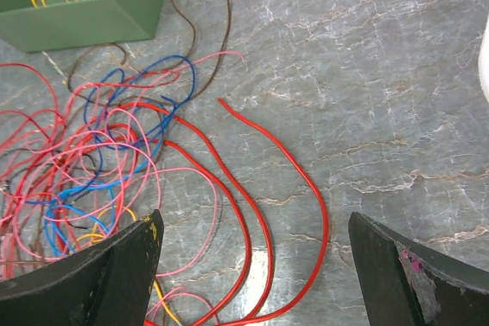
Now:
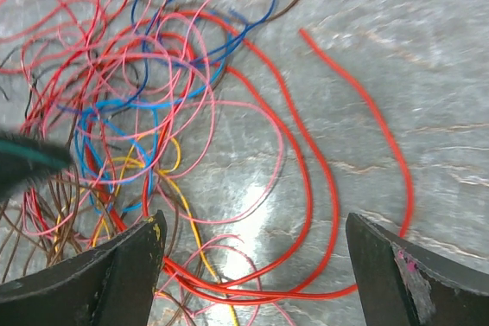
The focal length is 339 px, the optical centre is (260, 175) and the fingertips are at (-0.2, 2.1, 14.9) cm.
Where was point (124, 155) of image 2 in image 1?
[89, 232]
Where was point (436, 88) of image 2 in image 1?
[328, 123]
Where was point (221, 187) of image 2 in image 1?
[174, 241]
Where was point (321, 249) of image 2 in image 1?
[263, 276]
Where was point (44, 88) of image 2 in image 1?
[16, 190]
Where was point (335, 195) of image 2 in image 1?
[266, 227]
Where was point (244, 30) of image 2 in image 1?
[173, 110]
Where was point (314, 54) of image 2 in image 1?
[231, 116]
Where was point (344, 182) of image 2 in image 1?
[271, 215]
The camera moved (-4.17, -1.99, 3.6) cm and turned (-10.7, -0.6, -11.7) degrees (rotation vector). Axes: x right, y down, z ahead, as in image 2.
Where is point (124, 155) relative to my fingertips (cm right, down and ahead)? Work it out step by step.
Match in image 1: (89, 232)
Lens distortion: small
Without the rotation = (89, 232) rotated by (10.7, 0.6, 11.7) degrees = (93, 133)
Parallax in x = 93 − 124 = -31 px
Pixels from centre = 93 − 260 = -167 px
Depth = (focal length × move right − pixels from centre × move ahead) / parallax = (339 × (-4.17) − (-167) × 3.6) / (-31) = (-1413.63 − (-601.2)) / (-31) = -812.43 / (-31) = 26.2 cm
Right of the camera = (x − centre x) × depth / focal length = (124 − 260) × 26.2 / 339 = -10.5 cm
Down from the camera = (y − centre y) × depth / focal length = (155 − 175) × 26.2 / 339 = -1.5 cm
From the fingertips = (right, down, depth) − fingertips = (-10.5, -1.5, 26.2) − (-0.2, 2.1, 14.9) = (-10.3, -3.6, 11.3) cm
Between the fingers? no
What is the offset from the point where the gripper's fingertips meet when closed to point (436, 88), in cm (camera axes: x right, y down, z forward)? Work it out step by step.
Match in image 1: (328, 123)
Lens distortion: small
Without the rotation = (328, 123) rotated by (10.7, 0.6, 11.7) degrees = (351, 72)
Parallax in x = 351 − 436 = -85 px
Pixels from centre = 351 − 260 = 91 px
Depth = (focal length × move right − pixels from centre × move ahead) / parallax = (339 × (-4.17) − 91 × 3.6) / (-85) = (-1413.63 − 327.6) / (-85) = -1741.23 / (-85) = 20.5 cm
Right of the camera ≈ 10.8 cm
Down from the camera ≈ -5.3 cm
From the fingertips = (right, down, depth) − fingertips = (10.8, -5.3, 20.5) − (-0.2, 2.1, 14.9) = (11.0, -7.4, 5.6) cm
Between the fingers? no
